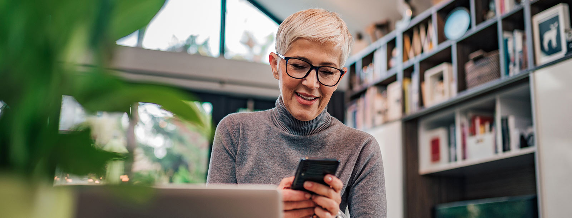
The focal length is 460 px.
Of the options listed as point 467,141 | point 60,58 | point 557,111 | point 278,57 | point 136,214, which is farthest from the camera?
point 467,141

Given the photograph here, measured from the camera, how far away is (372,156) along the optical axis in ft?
3.84

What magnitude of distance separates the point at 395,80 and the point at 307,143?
8.73ft

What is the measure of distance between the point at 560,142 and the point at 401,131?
1.38 m

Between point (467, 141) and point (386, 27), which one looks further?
point (386, 27)

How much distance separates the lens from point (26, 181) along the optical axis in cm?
23

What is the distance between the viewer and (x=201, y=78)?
422 cm

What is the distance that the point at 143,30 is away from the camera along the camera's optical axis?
27 centimetres

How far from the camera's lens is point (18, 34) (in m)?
0.22

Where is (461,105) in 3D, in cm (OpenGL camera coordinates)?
(111, 2, -291)

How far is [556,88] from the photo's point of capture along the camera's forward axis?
216 centimetres

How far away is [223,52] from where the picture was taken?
15.1 ft

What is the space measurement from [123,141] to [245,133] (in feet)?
3.40

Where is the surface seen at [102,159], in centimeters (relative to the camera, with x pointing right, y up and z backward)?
(-9, -3, -23)

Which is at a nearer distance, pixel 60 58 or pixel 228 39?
pixel 60 58

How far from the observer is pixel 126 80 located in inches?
9.4

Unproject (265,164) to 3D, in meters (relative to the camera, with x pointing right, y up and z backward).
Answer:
(-0.05, -0.15, -1.23)

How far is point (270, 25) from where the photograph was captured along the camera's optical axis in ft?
15.9

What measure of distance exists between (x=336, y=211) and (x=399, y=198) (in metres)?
2.65

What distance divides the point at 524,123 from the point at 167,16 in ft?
10.3

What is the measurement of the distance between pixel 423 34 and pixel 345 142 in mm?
2381

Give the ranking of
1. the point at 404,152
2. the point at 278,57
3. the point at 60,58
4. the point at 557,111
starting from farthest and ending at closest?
the point at 404,152 → the point at 557,111 → the point at 278,57 → the point at 60,58

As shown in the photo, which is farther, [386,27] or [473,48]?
[386,27]
